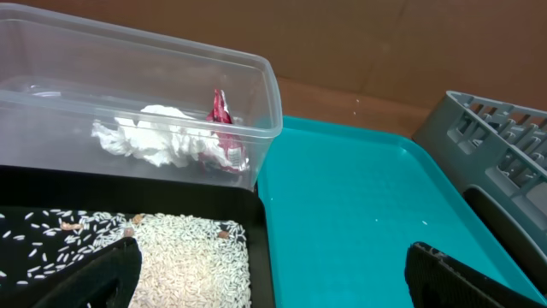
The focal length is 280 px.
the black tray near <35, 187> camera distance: 23.3 cm.
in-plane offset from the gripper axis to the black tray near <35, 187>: 20.2 cm left, 5.6 cm down.
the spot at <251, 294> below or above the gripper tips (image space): Below.
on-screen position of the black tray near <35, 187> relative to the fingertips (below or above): Above.
